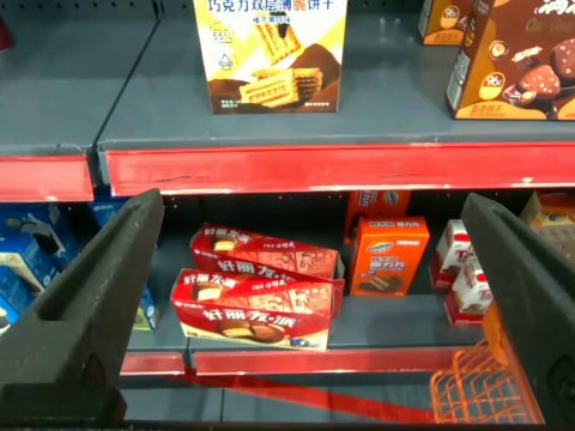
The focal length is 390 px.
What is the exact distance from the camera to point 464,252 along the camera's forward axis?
2.123 ft

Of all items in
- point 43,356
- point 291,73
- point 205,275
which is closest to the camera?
point 43,356

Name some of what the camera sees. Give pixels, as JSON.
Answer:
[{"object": "orange cart basket", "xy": [495, 389]}]

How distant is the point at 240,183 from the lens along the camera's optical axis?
0.338 metres

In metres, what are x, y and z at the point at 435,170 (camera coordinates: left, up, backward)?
(-0.134, 0.041, -0.354)

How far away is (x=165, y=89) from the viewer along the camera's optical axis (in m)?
0.395

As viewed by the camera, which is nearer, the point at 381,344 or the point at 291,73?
the point at 291,73

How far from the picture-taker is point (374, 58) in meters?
0.451

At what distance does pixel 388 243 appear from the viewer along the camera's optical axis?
24.99 inches

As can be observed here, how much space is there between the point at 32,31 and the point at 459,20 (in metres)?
0.533

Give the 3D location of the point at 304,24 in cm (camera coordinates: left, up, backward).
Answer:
(-1.3, 14.7, -29.8)

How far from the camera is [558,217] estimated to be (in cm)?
57.0

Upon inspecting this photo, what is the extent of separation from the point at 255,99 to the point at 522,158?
0.249 meters

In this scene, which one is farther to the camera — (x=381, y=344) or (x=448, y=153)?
(x=381, y=344)

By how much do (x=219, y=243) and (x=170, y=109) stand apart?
1.042ft

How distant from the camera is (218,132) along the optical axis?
339mm

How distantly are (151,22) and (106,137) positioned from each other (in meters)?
0.260

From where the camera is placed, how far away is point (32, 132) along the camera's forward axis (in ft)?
1.129
